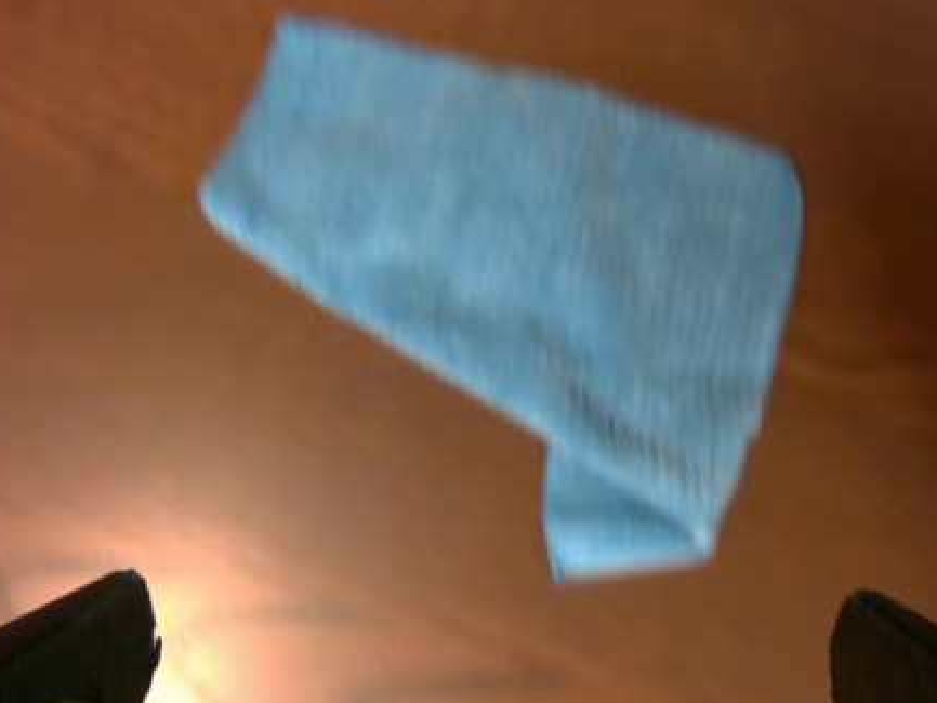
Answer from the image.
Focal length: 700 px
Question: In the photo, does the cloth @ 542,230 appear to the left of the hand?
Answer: no

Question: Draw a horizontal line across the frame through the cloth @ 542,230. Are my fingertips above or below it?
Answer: below

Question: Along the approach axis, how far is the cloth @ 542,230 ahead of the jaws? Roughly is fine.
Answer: ~0.28m

